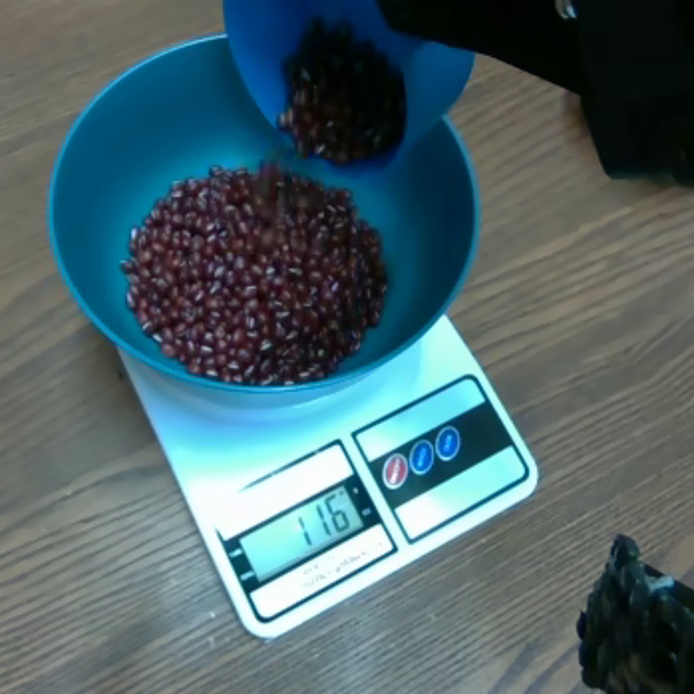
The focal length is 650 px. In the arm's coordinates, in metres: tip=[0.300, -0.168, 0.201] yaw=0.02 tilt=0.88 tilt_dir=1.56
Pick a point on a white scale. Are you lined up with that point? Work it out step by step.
White scale: pixel (335, 480)
Spot straight below the gripper: (270, 629)
Gap right in the image ≈ 0.027 m
Gap up in the image ≈ 0.061 m
Image right, in the arm's axes = (cos(yaw), sin(yaw)) = (cos(0.02), sin(0.02)) = (1.000, 0.020)
Image up, in the arm's axes = (-sin(yaw), cos(yaw)) = (-0.020, 1.000)
Move = gap right × image right + gap up × image up = 0.027 × (1.000, 0.020) + 0.061 × (-0.020, 1.000) = (0.026, 0.062) m
Target = tip + move = (0.300, -0.168) + (0.026, 0.062) = (0.326, -0.106) m
Length of the move = √(0.026² + 0.062²) = 0.067 m
Lined up (within 0.02 m)? 0.067 ≥ 0.02, so no
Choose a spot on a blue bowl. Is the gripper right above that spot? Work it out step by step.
Blue bowl: pixel (170, 122)
Spot straight below the gripper: (270, 629)
Gap right in the image ≈ -0.052 m
Gap up in the image ≈ 0.211 m
Image right, in the arm's axes = (cos(yaw), sin(yaw)) = (cos(0.02), sin(0.02)) = (1.000, 0.020)
Image up, in the arm's axes = (-sin(yaw), cos(yaw)) = (-0.020, 1.000)
Move = gap right × image right + gap up × image up = -0.052 × (1.000, 0.020) + 0.211 × (-0.020, 1.000) = (-0.056, 0.210) m
Target = tip + move = (0.300, -0.168) + (-0.056, 0.210) = (0.244, 0.042) m
Length of the move = √((-0.056)² + 0.210²) = 0.217 m
Lined up (within 0.02 m)? 0.217 ≥ 0.02, so no
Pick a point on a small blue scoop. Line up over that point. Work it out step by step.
Small blue scoop: pixel (432, 68)
Spot straight below the gripper: (270, 629)
Gap right in the image ≈ 0.044 m
Gap up in the image ≈ 0.154 m
Image right, in the arm's axes = (cos(yaw), sin(yaw)) = (cos(0.02), sin(0.02)) = (1.000, 0.020)
Image up, in the arm's axes = (-sin(yaw), cos(yaw)) = (-0.020, 1.000)
Move = gap right × image right + gap up × image up = 0.044 × (1.000, 0.020) + 0.154 × (-0.020, 1.000) = (0.041, 0.155) m
Target = tip + move = (0.300, -0.168) + (0.041, 0.155) = (0.341, -0.013) m
Length of the move = √(0.041² + 0.155²) = 0.160 m
Lined up already (within 0.02 m)? 0.160 ≥ 0.02, so no
